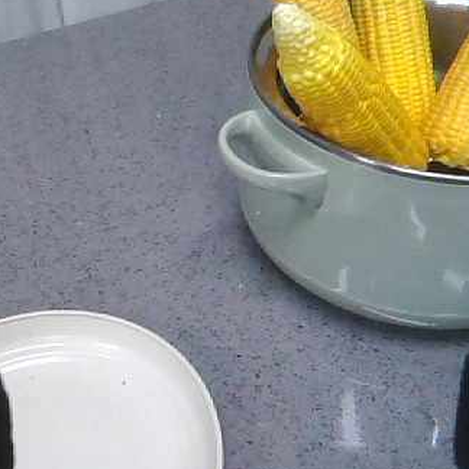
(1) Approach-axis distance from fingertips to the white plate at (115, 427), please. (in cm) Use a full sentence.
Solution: Measured along the approach axis, the fingertips are short of the white plate at (115, 427) by 23.0 centimeters.
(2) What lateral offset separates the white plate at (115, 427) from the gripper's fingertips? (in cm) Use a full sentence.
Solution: I need to move sideways to line up with the white plate at (115, 427), and the move is 6.4 centimeters left.
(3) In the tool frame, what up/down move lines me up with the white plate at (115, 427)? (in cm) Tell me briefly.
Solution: It's 18.1 centimeters down in the gripper's frame.
